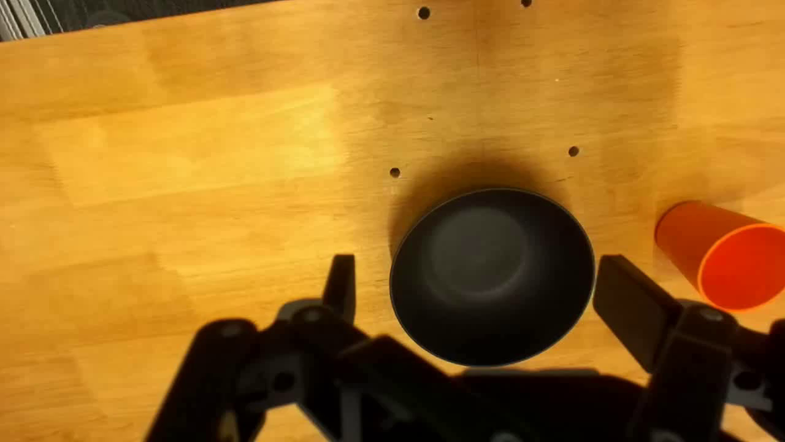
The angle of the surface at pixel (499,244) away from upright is 90 deg.
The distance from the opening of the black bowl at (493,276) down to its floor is 2.3 inches.
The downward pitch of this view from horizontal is 68 deg.
